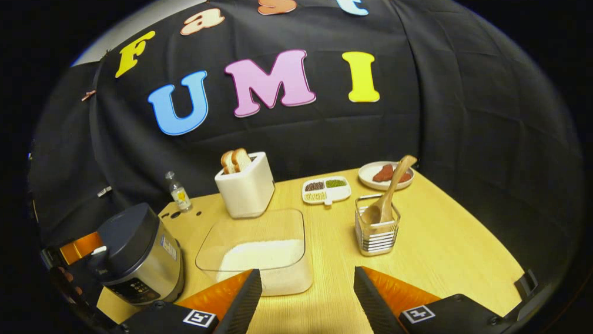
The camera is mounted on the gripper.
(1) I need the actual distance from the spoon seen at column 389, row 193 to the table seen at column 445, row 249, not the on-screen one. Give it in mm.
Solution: Approximately 204 mm
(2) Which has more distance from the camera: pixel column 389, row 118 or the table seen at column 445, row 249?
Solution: Pixel column 389, row 118
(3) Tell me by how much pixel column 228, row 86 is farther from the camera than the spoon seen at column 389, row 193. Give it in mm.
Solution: Approximately 386 mm
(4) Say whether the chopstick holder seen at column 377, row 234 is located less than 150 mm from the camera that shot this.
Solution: No
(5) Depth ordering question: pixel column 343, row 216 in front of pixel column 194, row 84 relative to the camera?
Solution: Yes
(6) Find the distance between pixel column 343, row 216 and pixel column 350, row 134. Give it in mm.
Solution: Approximately 518 mm
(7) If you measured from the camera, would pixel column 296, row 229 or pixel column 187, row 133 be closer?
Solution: Pixel column 296, row 229
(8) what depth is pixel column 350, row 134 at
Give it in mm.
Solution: Approximately 864 mm
